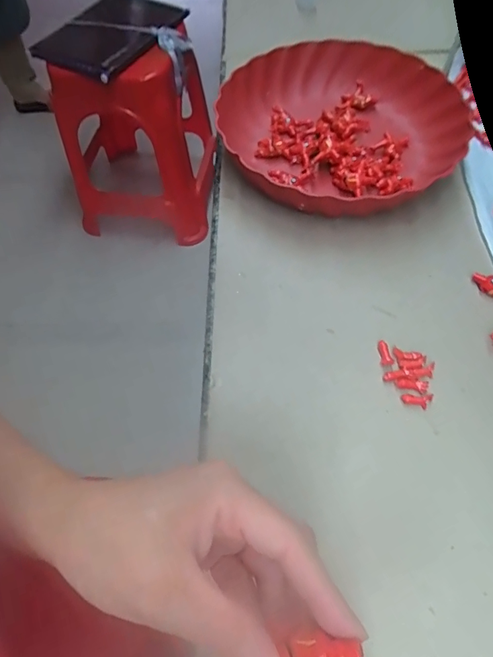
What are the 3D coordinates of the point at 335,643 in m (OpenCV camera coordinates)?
(0.033, 0.117, 0.161)

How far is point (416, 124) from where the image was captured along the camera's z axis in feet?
1.513

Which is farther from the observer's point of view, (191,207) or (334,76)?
(191,207)

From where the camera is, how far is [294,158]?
441 millimetres

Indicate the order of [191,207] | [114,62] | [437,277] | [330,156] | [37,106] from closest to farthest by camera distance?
[437,277] → [330,156] → [114,62] → [191,207] → [37,106]

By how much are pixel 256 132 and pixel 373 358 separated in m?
0.268

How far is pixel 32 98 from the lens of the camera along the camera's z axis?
170.2 centimetres

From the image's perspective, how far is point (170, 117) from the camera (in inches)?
40.03

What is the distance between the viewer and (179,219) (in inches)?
49.44

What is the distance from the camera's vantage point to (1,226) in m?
1.477

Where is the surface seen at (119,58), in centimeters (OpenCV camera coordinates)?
(-27.8, -59.4, 95.4)

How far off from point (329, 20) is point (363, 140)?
0.354 m

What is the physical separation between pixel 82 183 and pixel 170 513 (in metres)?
1.240

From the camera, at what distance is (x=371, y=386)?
0.330m

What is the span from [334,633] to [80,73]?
1058 mm

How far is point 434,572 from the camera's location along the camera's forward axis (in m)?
0.270

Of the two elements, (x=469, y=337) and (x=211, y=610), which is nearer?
(x=211, y=610)

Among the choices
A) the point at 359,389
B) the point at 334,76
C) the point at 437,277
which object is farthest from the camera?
the point at 334,76

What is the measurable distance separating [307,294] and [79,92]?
0.889 m

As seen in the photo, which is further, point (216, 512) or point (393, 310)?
point (393, 310)

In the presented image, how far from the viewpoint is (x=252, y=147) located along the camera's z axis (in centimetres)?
44.8

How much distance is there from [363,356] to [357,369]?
0.040ft

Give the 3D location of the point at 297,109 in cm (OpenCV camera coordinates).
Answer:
(5.8, -24.9, 49.2)
